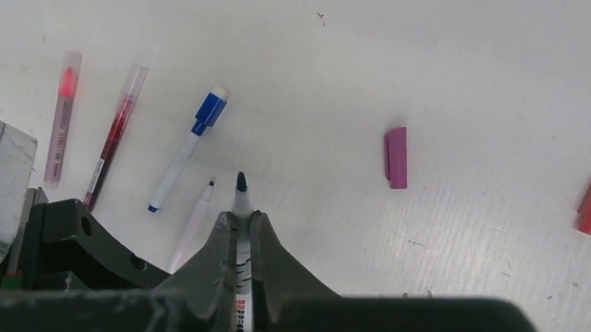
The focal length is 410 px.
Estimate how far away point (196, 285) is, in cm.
8.3
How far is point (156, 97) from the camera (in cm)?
33.6
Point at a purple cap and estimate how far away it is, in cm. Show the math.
Pixel: (396, 136)
Edge pixels: (395, 129), (395, 188)
Size in pixels = 188 − 129 = 59 px
Actual size ≈ 4.0 cm
Distance from the camera = focal length × actual size / size in pixels = 410 × 4.0 / 59 = 27.8 cm
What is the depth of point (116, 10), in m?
0.351
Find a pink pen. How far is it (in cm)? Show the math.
Pixel: (71, 70)
Edge pixels: (51, 186), (73, 52)
Size in pixels = √((73 − 51)² + (186 − 52)²) = 136 px
Actual size ≈ 11.7 cm
Distance from the camera = focal length × actual size / size in pixels = 410 × 11.7 / 136 = 35.3 cm
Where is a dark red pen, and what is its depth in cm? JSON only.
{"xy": [137, 72], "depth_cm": 34.1}
